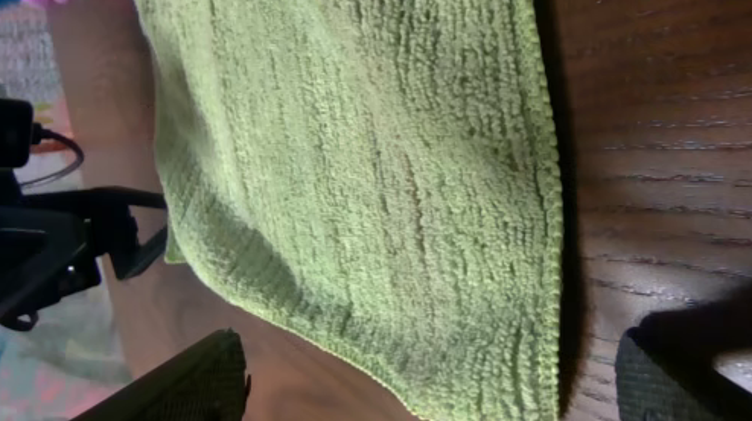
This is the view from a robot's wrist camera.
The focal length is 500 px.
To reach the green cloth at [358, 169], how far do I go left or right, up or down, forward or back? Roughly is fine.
1 inch left, 1 inch up, 3 inches forward

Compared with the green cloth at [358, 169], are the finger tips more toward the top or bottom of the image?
bottom

